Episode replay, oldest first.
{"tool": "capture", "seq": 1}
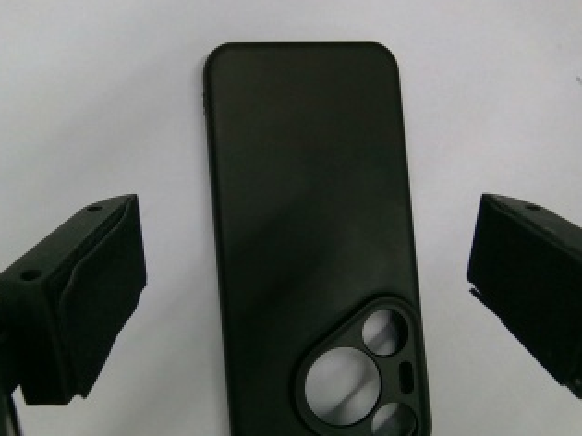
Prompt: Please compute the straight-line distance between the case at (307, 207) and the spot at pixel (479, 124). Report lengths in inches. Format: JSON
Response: {"answer_in": 3.5}

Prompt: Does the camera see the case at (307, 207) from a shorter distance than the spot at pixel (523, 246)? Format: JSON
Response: {"answer": false}

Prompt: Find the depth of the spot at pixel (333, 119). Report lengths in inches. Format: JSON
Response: {"answer_in": 6.2}

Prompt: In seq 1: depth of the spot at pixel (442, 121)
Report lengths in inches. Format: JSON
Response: {"answer_in": 6.9}

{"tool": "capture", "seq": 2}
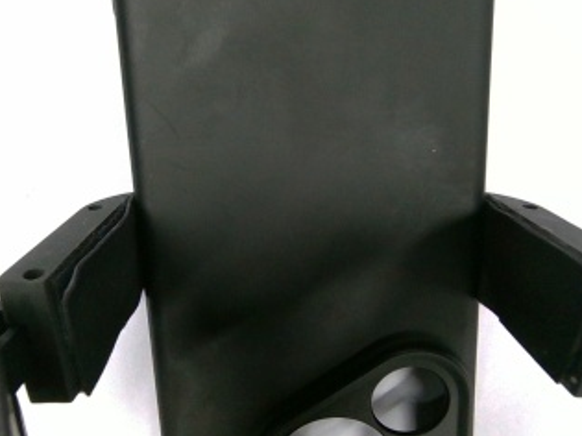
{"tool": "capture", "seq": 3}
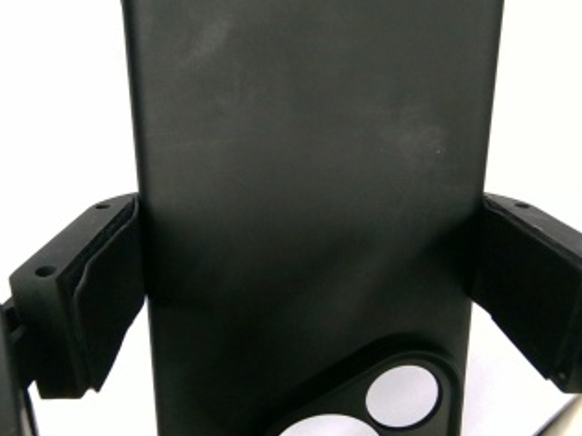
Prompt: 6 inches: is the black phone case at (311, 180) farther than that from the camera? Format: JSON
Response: {"answer": false}

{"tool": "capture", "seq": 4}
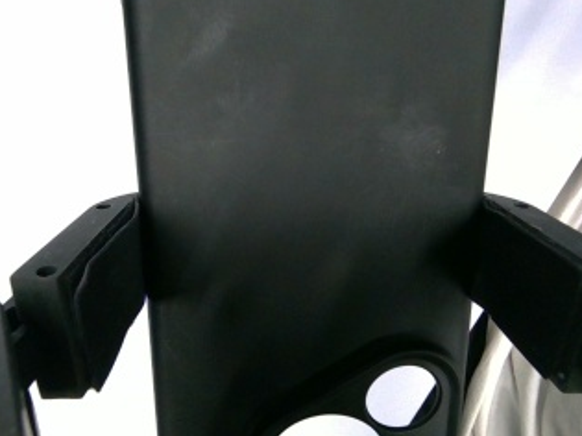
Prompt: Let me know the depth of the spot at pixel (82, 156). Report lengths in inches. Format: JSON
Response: {"answer_in": 7.1}

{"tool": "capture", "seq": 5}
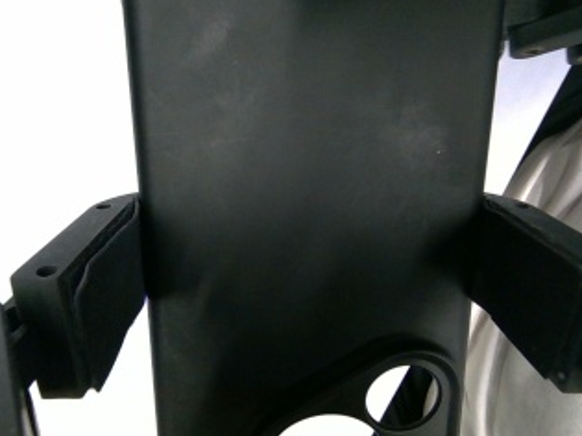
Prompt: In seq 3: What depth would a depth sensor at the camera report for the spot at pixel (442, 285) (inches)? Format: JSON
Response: {"answer_in": 3.5}

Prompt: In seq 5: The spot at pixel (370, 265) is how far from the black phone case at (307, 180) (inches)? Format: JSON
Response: {"answer_in": 0.9}

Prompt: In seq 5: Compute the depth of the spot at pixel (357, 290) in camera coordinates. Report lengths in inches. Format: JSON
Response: {"answer_in": 3.4}

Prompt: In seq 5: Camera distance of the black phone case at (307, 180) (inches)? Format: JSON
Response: {"answer_in": 3.1}

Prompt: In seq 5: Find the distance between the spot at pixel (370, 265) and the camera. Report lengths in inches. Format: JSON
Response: {"answer_in": 3.3}

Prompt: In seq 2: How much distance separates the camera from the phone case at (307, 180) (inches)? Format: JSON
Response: {"answer_in": 3.3}

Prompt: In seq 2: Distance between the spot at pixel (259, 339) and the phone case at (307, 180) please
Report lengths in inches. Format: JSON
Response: {"answer_in": 1.4}

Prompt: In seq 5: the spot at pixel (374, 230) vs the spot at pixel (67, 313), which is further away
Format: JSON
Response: {"answer": "spot at pixel (374, 230)"}

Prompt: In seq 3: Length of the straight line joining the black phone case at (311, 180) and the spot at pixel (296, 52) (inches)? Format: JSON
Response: {"answer_in": 1.0}

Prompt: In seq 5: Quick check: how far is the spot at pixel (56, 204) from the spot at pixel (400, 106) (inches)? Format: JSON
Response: {"answer_in": 6.5}

